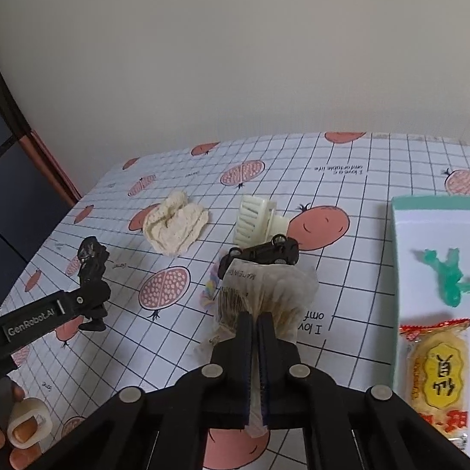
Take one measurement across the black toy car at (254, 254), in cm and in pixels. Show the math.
Physical size: about 7.3 cm
Opposite edges: (220, 262), (298, 246)
Apparent size = sqrt((298 - 220)^2 + (262 - 246)^2) = 80 px
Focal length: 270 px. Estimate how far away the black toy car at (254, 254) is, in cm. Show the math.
Depth = focal length * physical size / apparent size = 270 * 7.3 / 80 = 24.6 cm
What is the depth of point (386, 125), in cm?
36.6
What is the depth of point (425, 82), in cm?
27.9
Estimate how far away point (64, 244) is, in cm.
51.2
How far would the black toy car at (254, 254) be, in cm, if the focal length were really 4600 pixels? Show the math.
Depth = focal length * physical size / apparent size = 4600 * 7.3 / 80 = 419.8 cm
